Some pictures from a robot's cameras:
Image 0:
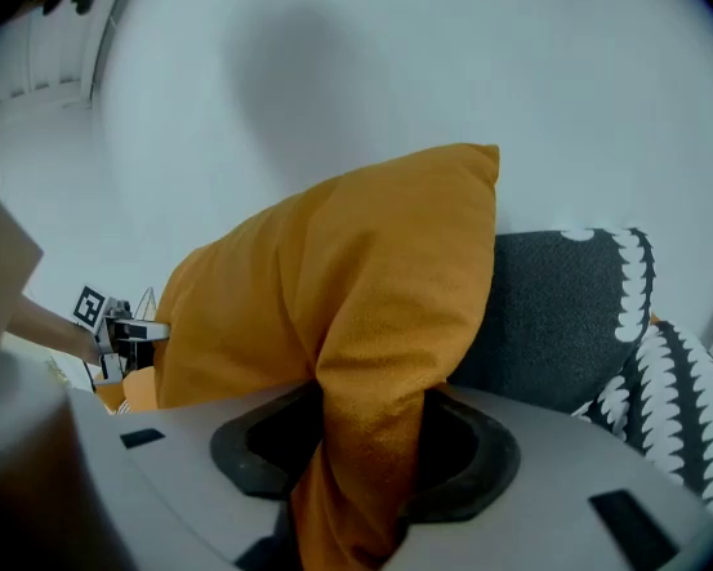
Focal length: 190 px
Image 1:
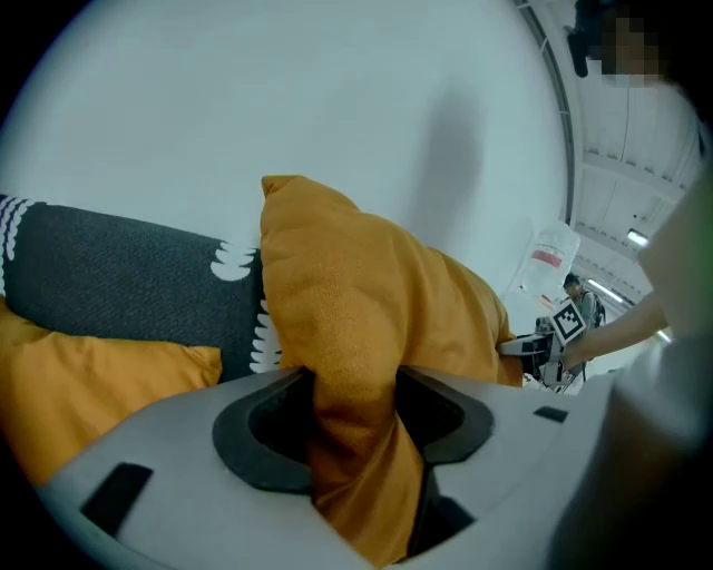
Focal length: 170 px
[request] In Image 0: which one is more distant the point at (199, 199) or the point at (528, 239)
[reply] point at (199, 199)
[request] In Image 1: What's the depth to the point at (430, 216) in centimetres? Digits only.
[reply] 33.4
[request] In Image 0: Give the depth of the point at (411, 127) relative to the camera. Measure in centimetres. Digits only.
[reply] 18.3
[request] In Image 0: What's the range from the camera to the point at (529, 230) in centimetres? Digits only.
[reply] 18.4
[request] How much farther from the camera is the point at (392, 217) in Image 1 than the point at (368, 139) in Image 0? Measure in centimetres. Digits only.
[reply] 8.8
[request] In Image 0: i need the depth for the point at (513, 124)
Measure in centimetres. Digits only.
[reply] 13.6
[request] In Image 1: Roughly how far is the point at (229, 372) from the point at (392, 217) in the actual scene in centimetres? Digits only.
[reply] 35.4
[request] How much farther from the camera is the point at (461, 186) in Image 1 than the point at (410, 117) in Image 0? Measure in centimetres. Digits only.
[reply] 15.8
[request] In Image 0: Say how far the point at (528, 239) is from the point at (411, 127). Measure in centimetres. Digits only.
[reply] 18.4
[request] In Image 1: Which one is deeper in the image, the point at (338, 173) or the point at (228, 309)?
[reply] point at (338, 173)
